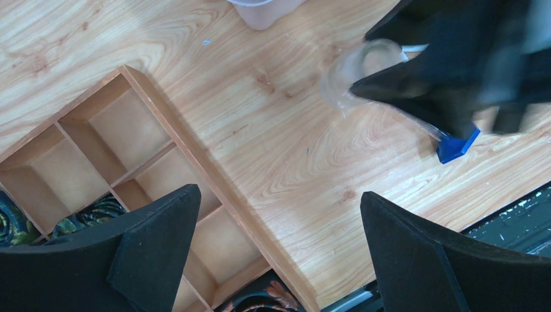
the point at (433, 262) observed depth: 7.8 cm
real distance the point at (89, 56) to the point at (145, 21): 7.4 cm
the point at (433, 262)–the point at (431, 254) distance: 0.2 cm
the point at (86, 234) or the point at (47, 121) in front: the point at (86, 234)
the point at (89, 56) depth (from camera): 31.6 cm
